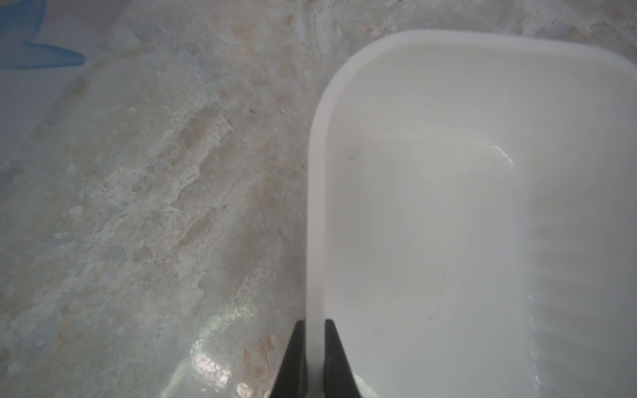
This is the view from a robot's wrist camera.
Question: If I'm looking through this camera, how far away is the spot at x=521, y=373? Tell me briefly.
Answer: From where the picture was taken, the spot at x=521, y=373 is about 14 centimetres away.

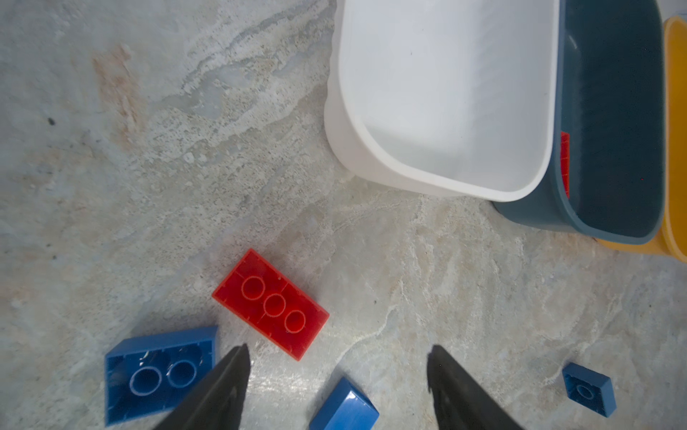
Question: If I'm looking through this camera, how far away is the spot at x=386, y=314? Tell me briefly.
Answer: From where the picture was taken, the spot at x=386, y=314 is about 19 centimetres away.

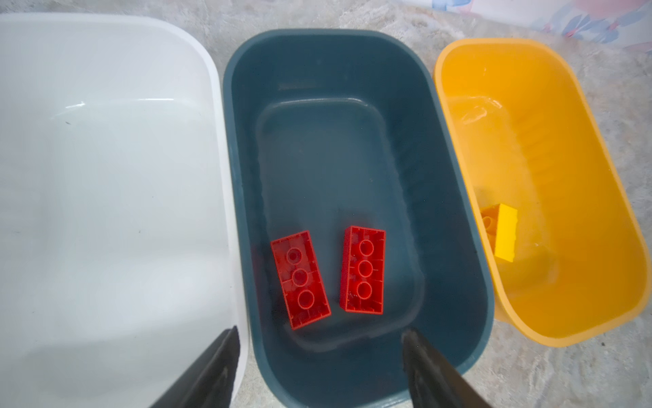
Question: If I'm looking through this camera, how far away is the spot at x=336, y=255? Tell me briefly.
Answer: From where the picture was taken, the spot at x=336, y=255 is about 21 centimetres away.

